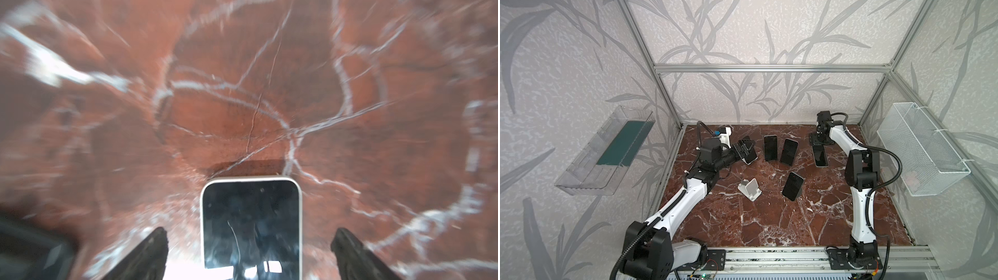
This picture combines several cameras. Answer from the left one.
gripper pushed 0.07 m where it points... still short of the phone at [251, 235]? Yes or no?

No

